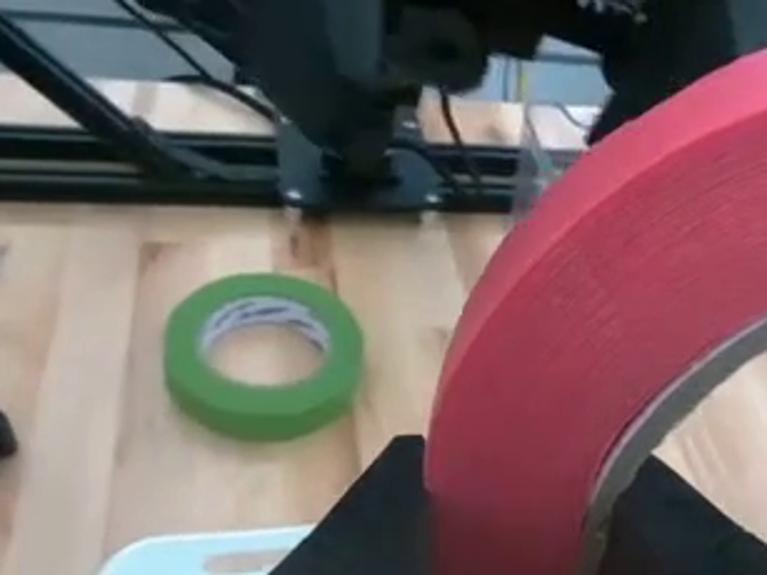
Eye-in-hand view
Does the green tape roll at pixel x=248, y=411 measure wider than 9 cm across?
Yep.
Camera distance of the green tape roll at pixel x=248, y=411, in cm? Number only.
46.1
